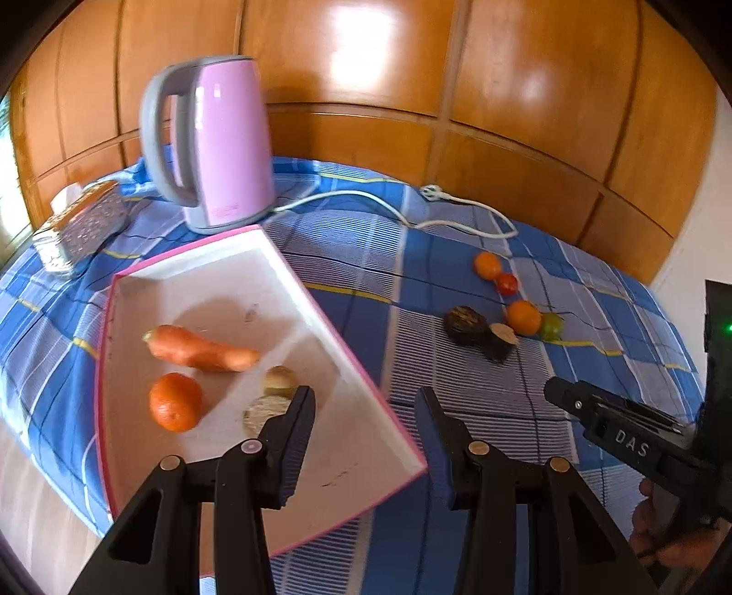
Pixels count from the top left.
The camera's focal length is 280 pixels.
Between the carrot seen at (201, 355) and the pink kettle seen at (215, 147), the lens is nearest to the carrot.
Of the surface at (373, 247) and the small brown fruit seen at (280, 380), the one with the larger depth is the surface at (373, 247).
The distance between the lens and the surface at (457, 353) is 0.24 meters.
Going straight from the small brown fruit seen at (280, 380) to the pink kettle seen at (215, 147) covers 0.28 meters.
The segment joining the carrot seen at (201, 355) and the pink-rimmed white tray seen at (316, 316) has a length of 0.09 meters.
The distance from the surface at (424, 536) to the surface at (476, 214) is 0.46 meters.
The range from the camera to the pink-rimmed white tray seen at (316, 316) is 0.21 meters.
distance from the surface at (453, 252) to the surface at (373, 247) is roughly 0.11 meters
